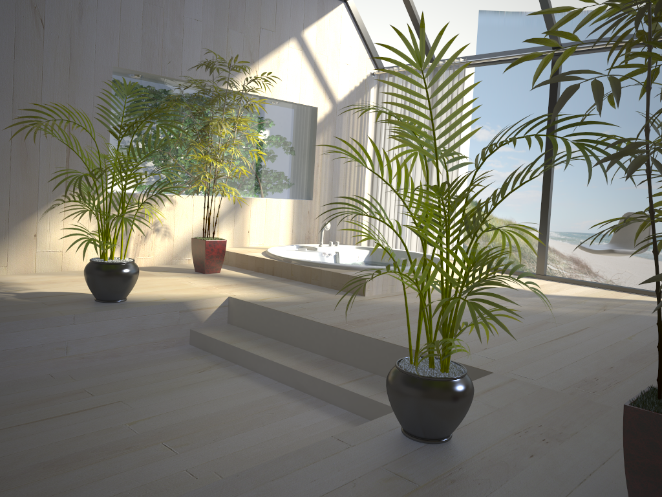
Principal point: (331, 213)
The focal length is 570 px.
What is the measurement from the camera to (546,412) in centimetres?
195

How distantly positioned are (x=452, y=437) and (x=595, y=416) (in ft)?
1.92

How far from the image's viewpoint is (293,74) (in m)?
5.70

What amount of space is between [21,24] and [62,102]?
1.86 ft

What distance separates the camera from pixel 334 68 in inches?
240

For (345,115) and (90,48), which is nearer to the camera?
(90,48)

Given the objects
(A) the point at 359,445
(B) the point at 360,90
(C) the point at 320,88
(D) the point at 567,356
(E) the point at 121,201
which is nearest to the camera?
(A) the point at 359,445

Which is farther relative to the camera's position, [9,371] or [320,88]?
[320,88]

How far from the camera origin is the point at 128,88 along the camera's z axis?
3503 millimetres

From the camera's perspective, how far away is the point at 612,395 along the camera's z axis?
216cm

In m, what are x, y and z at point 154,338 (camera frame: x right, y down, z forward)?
(-1.01, 0.71, 3.27)

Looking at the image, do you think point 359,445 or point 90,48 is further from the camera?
point 90,48

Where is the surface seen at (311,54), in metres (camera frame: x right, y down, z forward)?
(-0.20, -1.63, 5.86)

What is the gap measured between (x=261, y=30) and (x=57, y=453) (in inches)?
167

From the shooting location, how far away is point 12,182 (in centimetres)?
393

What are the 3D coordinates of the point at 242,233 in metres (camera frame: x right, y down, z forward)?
(-0.83, 0.19, 5.39)

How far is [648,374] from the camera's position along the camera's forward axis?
97.1 inches

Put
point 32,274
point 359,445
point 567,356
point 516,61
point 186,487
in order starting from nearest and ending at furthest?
point 516,61 < point 359,445 < point 186,487 < point 567,356 < point 32,274

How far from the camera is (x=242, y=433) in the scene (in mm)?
2254

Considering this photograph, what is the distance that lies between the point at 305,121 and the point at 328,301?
2.73 m

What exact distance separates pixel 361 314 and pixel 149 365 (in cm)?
119

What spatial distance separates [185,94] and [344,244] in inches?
92.8

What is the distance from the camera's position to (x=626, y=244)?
449 cm
